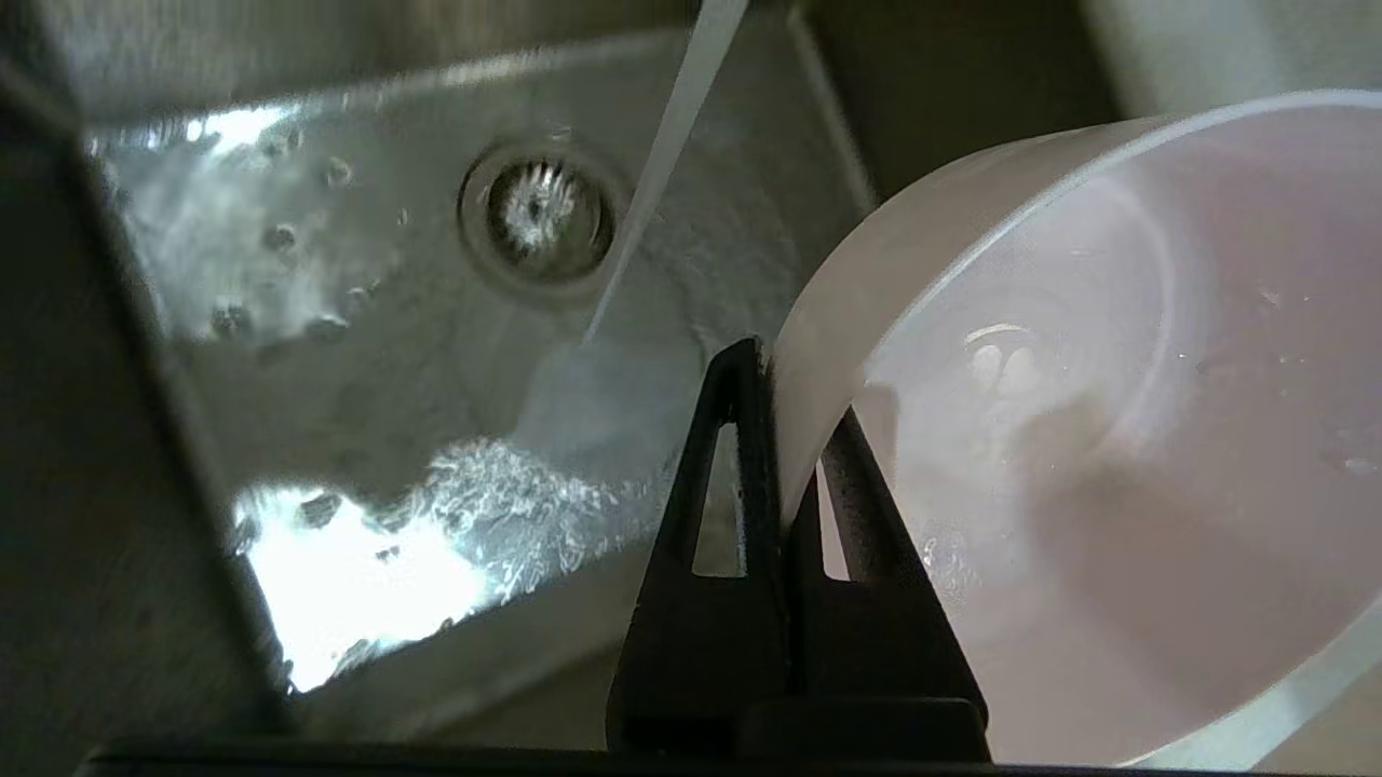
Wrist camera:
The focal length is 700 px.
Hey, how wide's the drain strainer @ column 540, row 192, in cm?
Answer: 10.1
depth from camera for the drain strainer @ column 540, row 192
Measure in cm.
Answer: 46.9
